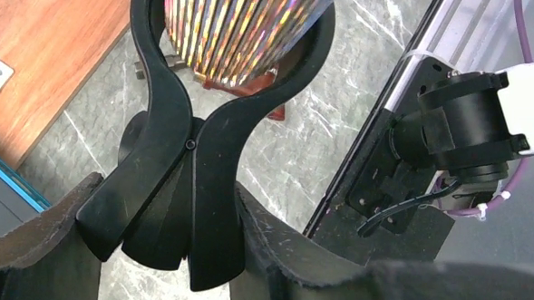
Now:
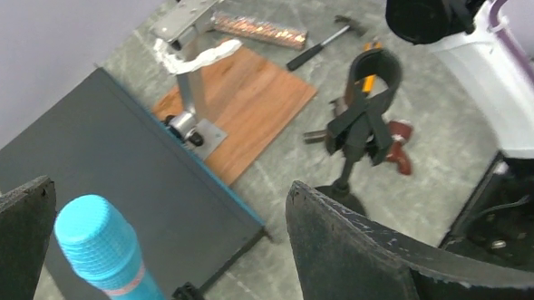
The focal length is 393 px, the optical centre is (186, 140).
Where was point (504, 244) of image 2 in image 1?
[386, 208]
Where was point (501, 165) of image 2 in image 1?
[392, 96]
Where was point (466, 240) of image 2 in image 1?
[344, 207]
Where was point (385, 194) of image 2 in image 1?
[250, 150]
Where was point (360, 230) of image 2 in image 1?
on the gripper
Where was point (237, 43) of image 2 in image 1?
out of view
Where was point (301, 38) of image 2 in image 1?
out of view
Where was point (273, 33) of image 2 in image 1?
out of view
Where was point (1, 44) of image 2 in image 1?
out of view
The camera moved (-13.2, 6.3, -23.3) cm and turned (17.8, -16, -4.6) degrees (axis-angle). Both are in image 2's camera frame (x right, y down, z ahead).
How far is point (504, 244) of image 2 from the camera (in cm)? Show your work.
Same point in image 1: (386, 208)
Lens distortion: small
Corrected for the turn = (386, 208) rotated by (-17.8, 16, 4.6) degrees = (582, 410)
Shift in y = 410 - 244 = 166 px
Pixels from centre = 410 - 140 = 270 px
Depth = (focal length * move down - pixels from centre * move ahead) / shift = (393 * 6.3 - 270 * (-23.3)) / 166 = (2475.9 - (-6291)) / 166 = 8766.9 / 166 = 52.8 cm
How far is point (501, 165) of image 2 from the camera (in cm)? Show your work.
Same point in image 1: (392, 96)
Lens distortion: small
Corrected for the turn = (392, 96) rotated by (-17.8, 16, 4.6) degrees = (567, 251)
Shift in y = 251 - 165 = 86 px
Pixels from centre = 251 - 140 = 111 px
Depth = (focal length * move down - pixels from centre * move ahead) / shift = (393 * 6.3 - 111 * (-23.3)) / 86 = (2475.9 - (-2586.3)) / 86 = 5062.2 / 86 = 58.9 cm
